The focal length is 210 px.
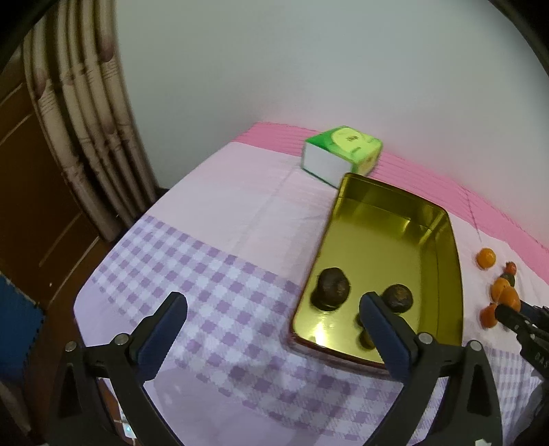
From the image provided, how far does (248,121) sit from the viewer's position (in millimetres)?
542

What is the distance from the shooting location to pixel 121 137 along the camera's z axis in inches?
27.66

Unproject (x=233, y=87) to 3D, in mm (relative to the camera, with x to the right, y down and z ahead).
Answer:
(-110, -400, 472)

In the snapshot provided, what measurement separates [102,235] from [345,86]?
1.16 m

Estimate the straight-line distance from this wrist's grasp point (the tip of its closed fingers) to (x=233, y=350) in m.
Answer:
0.10

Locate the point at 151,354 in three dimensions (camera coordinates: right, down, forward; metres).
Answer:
(-0.049, 0.048, 0.064)

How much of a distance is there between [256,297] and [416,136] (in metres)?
0.47

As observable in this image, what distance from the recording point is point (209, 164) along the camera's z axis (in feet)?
1.24

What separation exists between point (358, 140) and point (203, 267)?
12.35 inches

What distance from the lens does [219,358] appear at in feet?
0.56

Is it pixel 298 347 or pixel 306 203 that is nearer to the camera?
pixel 298 347

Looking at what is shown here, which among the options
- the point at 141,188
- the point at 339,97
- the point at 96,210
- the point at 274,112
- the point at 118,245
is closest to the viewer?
the point at 118,245

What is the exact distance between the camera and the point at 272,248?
255 millimetres

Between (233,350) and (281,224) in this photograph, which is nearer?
(233,350)

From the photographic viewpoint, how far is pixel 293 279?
0.745 feet

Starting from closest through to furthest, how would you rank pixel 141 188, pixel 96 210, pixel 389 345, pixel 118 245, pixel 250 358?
pixel 389 345, pixel 250 358, pixel 118 245, pixel 96 210, pixel 141 188

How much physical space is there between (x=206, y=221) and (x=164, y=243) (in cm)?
6.6

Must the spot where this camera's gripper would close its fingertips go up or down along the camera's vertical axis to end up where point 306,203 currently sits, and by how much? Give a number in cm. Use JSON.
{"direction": "up", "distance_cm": 7.9}

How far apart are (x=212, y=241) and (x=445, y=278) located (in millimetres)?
308

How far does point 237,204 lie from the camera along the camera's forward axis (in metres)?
0.30

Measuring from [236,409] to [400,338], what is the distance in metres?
0.16

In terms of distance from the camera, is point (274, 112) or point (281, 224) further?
point (274, 112)

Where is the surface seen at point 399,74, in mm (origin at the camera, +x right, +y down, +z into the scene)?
(261, -329, 284)

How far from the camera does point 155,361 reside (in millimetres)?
66

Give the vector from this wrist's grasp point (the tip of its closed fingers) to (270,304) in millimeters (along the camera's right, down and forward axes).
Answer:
(-3, 38, 78)

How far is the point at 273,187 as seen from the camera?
0.33 m

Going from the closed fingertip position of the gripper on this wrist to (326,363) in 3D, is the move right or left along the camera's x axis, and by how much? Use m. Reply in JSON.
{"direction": "right", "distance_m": 0.050}
